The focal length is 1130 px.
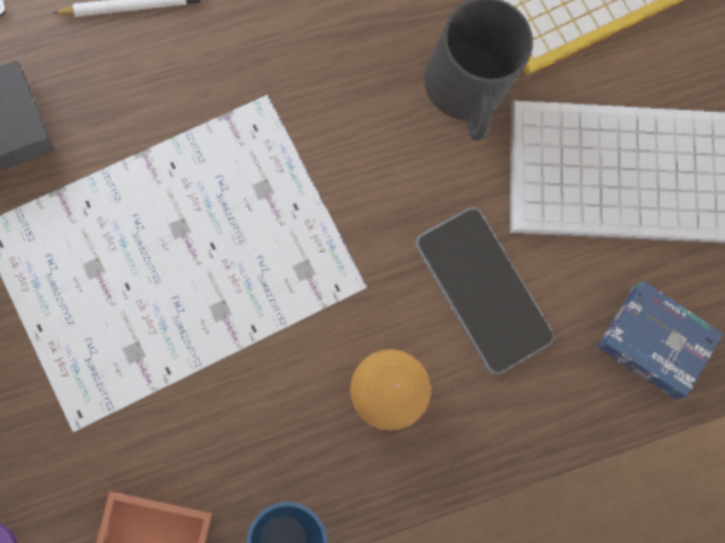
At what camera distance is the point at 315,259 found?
1.065 meters

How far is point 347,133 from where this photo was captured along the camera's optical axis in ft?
3.581

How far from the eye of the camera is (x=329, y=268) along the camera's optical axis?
3.493 ft

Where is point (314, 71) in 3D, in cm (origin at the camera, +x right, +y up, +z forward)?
(-4.7, 19.5, 109.9)

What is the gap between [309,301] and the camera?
105.7 centimetres

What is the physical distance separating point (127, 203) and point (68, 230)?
6.0 cm

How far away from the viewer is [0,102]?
101.9cm

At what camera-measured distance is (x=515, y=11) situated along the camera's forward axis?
1018 mm

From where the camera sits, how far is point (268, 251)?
1.061 m

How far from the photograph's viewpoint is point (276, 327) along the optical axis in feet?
3.442

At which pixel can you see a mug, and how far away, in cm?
(482, 52), 111.8 cm

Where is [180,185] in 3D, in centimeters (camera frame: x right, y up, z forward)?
(-17.2, 8.1, 106.4)
